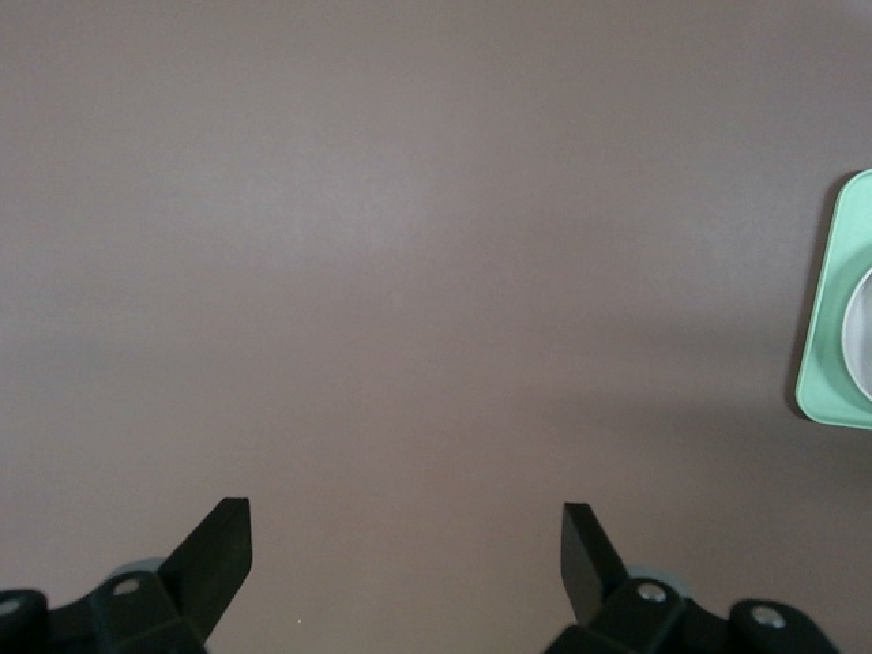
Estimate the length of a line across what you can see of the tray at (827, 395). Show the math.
Physical span: about 21.8 cm
Edges: (833, 218), (833, 424)
Span in pixels = 424 - 218 = 206 px
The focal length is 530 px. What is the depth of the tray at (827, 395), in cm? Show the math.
Distance from the camera = focal length * physical span / span in pixels = 530 * 21.8 / 206 = 56.1 cm
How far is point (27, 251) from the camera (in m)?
0.633
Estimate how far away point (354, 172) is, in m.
0.583
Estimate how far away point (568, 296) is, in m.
0.577
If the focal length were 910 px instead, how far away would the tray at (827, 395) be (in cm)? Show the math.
Distance from the camera = focal length * physical span / span in pixels = 910 * 21.8 / 206 = 96.3 cm
